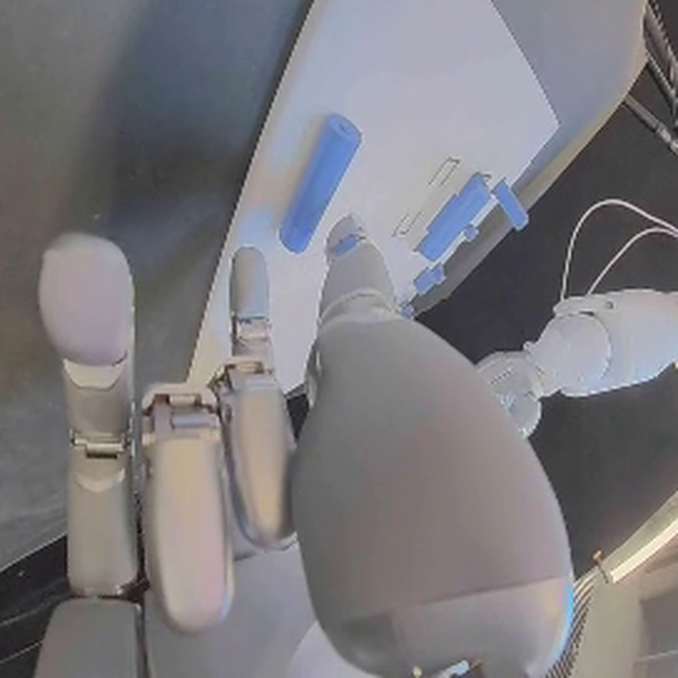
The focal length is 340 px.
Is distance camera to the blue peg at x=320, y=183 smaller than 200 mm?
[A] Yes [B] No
[A] Yes
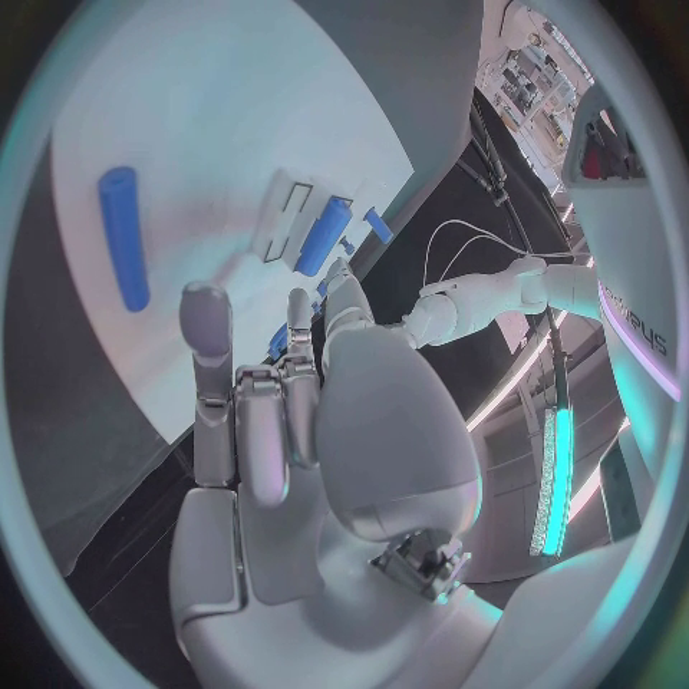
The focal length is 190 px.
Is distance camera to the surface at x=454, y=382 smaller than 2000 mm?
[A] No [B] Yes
[B] Yes
